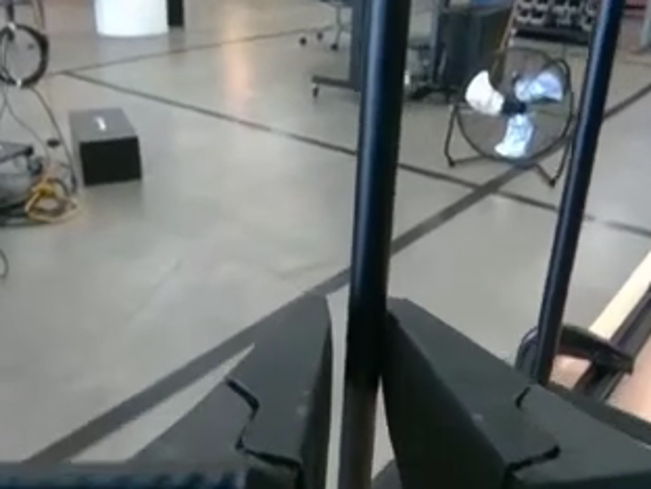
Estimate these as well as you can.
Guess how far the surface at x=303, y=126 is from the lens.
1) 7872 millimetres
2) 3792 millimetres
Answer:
2
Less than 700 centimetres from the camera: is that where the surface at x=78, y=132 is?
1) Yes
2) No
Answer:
1
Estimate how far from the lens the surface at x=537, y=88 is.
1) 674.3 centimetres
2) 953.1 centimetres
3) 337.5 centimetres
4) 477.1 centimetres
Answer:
3
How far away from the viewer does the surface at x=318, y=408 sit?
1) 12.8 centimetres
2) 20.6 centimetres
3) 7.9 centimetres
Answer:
3
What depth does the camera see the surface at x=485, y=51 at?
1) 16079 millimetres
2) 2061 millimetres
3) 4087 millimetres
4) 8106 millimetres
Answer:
3
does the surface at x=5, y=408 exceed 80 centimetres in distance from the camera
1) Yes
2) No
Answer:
1
